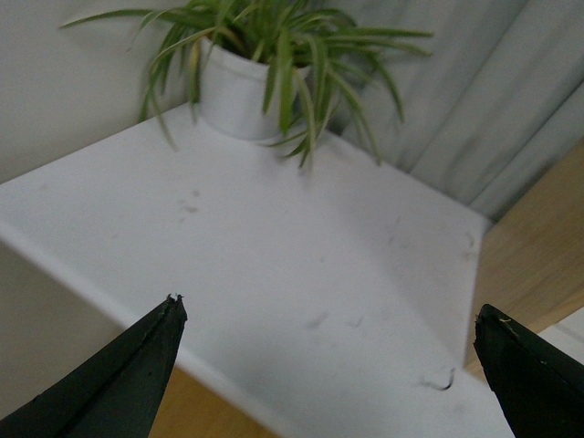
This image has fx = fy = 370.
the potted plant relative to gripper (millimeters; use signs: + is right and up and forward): (-16, 47, 432)
